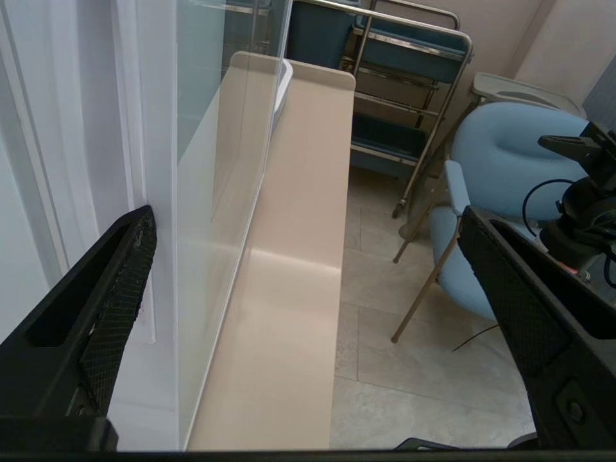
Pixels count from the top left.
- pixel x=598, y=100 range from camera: 176.2 cm
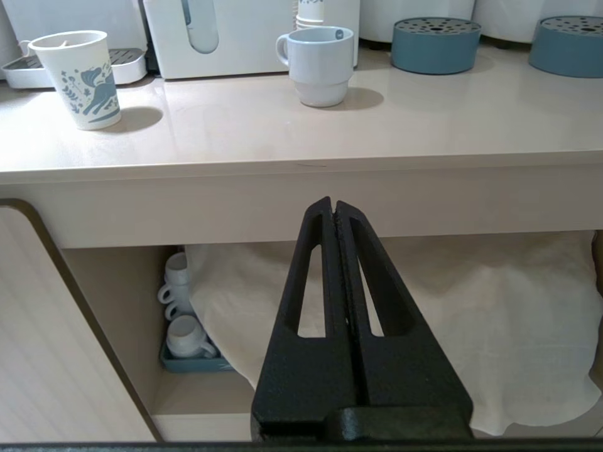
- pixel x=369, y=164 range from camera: 39.0 cm
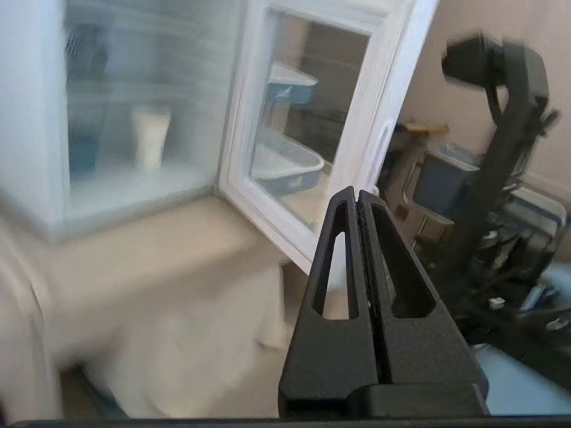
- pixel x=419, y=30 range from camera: 45.4 cm
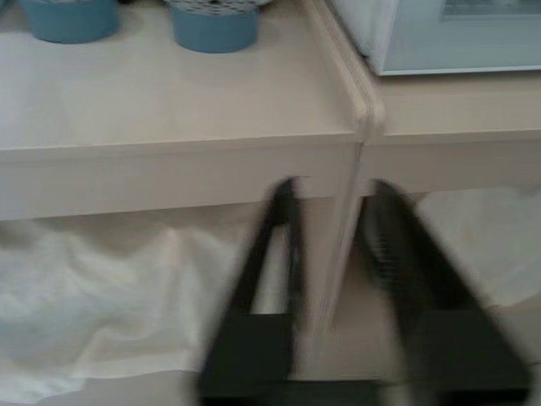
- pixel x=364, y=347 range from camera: 87.0 cm
